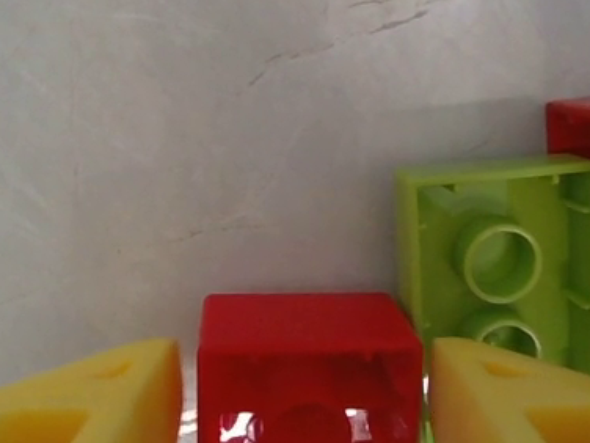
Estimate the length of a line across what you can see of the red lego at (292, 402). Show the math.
True size ≈ 3.2 cm
Edge pixels: (198, 402), (419, 402)
Size in pixels = 419 - 198 = 221 px
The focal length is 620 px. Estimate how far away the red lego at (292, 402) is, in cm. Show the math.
Depth = focal length · true size / size in pixels = 620 · 3.2 / 221 = 9.0 cm
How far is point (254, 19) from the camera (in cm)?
10.1
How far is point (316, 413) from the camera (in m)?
0.09
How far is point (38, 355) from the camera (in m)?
0.10
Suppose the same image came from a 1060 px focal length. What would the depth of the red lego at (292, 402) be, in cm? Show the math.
Depth = focal length · true size / size in pixels = 1060 · 3.2 / 221 = 15.3 cm
